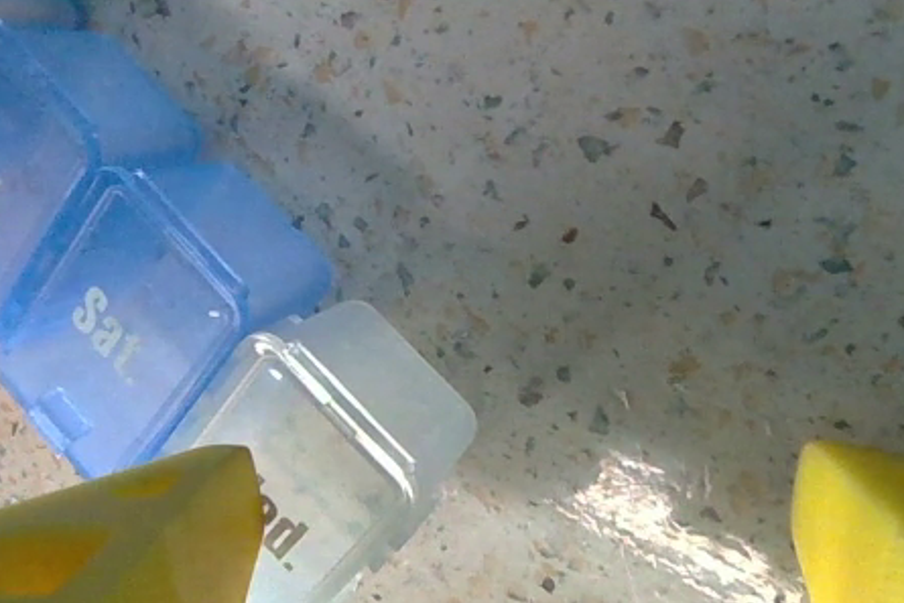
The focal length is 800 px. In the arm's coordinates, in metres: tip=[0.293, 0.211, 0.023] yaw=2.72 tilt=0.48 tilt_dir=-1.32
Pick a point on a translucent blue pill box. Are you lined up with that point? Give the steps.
Translucent blue pill box: at (177, 260)
Spot straight below the gripper: (557, 437)
Gap right in the picture ≈ -0.042 m
Gap up in the picture ≈ 0.026 m
Picture right, in the arm's axes = (cos(yaw), sin(yaw)) = (cos(2.72), sin(2.72)) = (-0.912, 0.409)
Picture up, in the arm's axes = (-sin(yaw), cos(yaw)) = (-0.409, -0.912)
Move = gap right × picture right + gap up × picture up = -0.042 × (-0.912, 0.409) + 0.026 × (-0.409, -0.912) = (0.028, -0.041) m
Goal = tip + move = (0.293, 0.211) + (0.028, -0.041) = (0.321, 0.170) m
Length of the move = √(0.028² + (-0.041)²) = 0.050 m
Lined up (within 0.02 m)? 0.050 ≥ 0.02, so no
